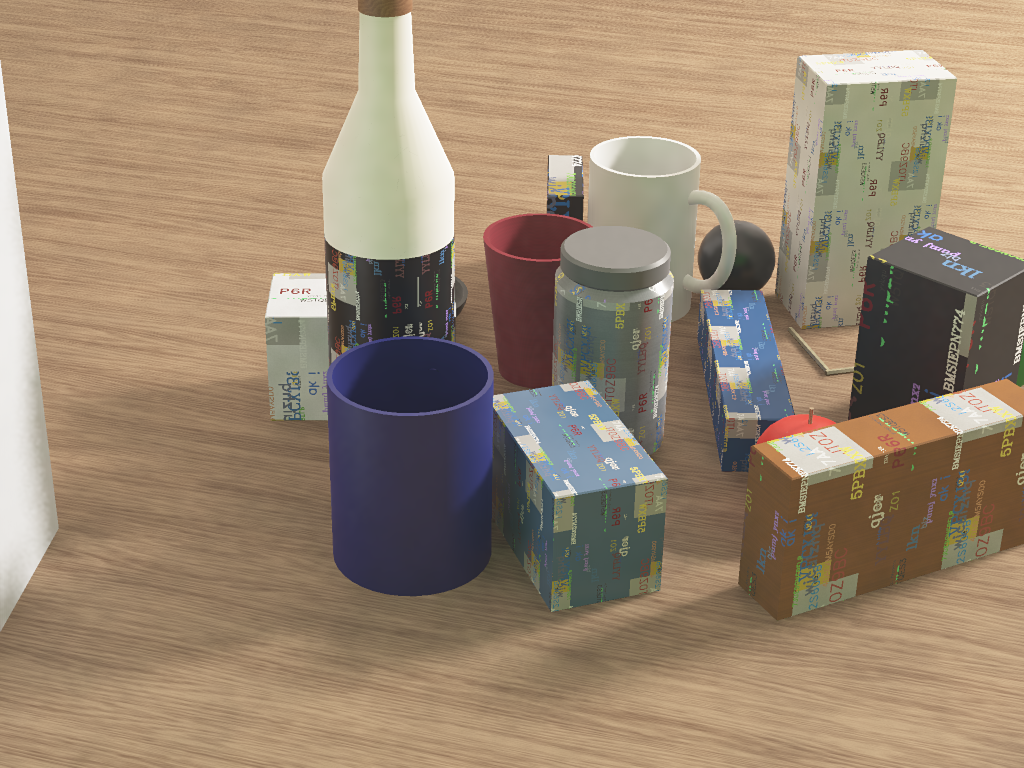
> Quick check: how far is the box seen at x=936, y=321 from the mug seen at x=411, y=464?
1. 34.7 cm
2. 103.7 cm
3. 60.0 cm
1.
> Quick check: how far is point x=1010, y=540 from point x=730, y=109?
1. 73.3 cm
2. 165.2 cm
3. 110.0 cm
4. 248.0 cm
1.
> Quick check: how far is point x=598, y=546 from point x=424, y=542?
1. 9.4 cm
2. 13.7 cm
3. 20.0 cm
1.
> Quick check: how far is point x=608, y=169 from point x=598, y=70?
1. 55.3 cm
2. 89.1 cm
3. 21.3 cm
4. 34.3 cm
1.
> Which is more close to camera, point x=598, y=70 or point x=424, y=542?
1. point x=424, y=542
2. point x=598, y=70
1.
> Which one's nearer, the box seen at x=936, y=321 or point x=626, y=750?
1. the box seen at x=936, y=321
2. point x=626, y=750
2.
